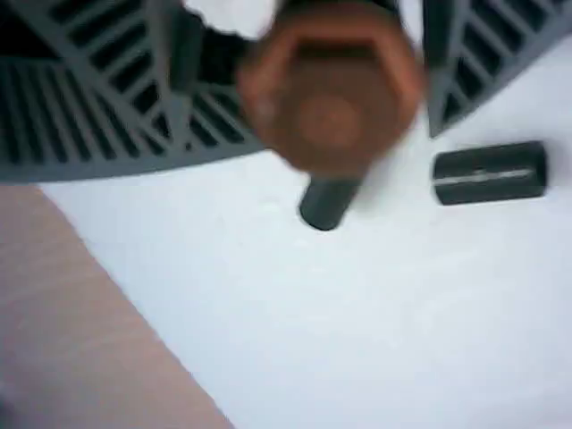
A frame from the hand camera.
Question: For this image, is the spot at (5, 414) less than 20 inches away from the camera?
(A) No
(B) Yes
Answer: (B)

